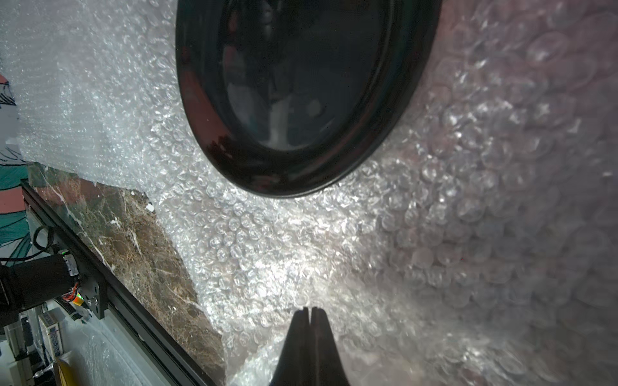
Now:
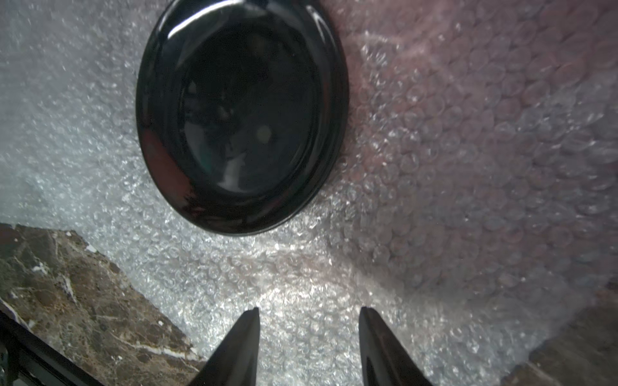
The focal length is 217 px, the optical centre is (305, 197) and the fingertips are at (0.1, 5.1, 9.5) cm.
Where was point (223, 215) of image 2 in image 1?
[249, 168]
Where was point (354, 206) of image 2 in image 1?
[403, 194]
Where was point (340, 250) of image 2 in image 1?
[371, 240]
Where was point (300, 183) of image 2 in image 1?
[334, 150]
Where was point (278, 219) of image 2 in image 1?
[307, 188]
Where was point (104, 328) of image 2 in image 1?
[162, 280]
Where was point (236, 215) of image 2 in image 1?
[263, 171]
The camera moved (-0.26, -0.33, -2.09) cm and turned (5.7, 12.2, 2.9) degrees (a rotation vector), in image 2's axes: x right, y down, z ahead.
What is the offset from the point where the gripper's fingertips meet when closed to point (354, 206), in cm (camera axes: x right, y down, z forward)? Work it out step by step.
Match in image 1: (403, 194)
Lens distortion: small
Without the rotation = (403, 194) rotated by (-5.7, -12.2, -2.9) degrees = (352, 212)
Parallax in y = 212 - 206 = 6 px, too small to triangulate
Depth ≈ 13.4 cm
Right of the camera = (x - centre x) × depth / focal length = (354 - 305) × 13.4 / 217 = 3.0 cm
Down from the camera = (y - centre y) × depth / focal length = (206 - 197) × 13.4 / 217 = 0.6 cm
From the fingertips = (right, down, depth) - fingertips = (3.0, 0.6, 13.4) - (0.1, 5.1, 9.5) = (2.9, -4.5, 3.9) cm
Would the fingertips close on that exact spot? no
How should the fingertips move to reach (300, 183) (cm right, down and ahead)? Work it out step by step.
Match in image 1: (334, 150)
Lens distortion: small, but non-square pixels can throw off triangulation
Depth ≈ 13.3 cm
Right of the camera = (x - centre x) × depth / focal length = (300 - 305) × 13.3 / 217 = -0.3 cm
Down from the camera = (y - centre y) × depth / focal length = (183 - 197) × 13.3 / 217 = -0.9 cm
From the fingertips = (right, down, depth) - fingertips = (-0.3, -0.9, 13.3) - (0.1, 5.1, 9.5) = (-0.4, -6.0, 3.8) cm
Would the fingertips close on that exact spot? no
